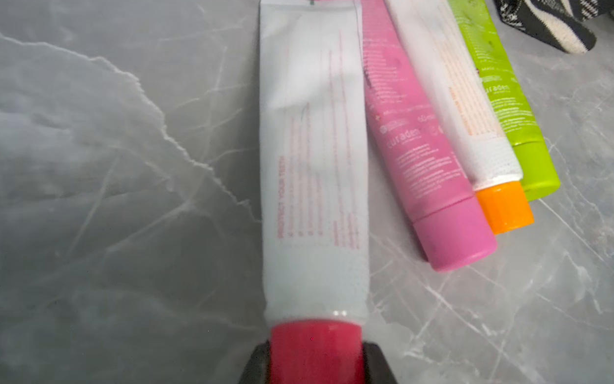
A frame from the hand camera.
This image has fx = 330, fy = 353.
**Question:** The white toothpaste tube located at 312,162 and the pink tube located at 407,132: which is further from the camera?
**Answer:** It would be the pink tube.

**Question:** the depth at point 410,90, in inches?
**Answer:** The camera is 5.9 inches from point 410,90.

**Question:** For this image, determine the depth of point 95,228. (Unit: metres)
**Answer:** The camera is 0.111 metres from point 95,228.

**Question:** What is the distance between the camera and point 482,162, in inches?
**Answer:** Maybe 5.7 inches.

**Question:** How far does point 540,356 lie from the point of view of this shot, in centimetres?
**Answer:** Roughly 16.2 centimetres.

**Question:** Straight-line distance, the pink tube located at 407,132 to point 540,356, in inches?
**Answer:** Around 5.0 inches, point to point.

